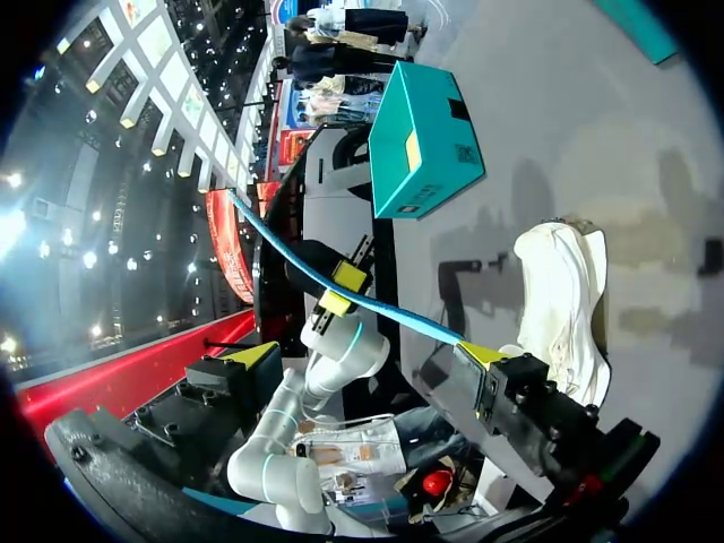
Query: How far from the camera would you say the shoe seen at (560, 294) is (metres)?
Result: 0.18 m
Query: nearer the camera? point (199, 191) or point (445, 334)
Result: point (445, 334)
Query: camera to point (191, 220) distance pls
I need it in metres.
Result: 5.59 m
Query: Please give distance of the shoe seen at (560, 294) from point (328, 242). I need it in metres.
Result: 2.53 m
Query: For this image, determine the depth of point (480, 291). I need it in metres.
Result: 0.45 m
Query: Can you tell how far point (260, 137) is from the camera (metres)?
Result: 7.04 m
